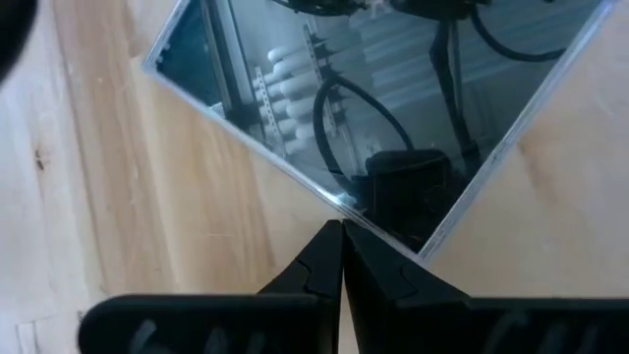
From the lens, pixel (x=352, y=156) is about 11 cm away.
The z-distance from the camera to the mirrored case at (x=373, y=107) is 11 cm.
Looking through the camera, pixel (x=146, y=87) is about 12 cm away.
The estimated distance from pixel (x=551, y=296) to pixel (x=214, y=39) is 14 cm.
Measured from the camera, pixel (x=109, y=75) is 12 cm away.
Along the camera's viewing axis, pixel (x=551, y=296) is 10 cm out.
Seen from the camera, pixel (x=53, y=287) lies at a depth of 12 cm.
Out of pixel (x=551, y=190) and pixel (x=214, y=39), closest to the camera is pixel (x=551, y=190).
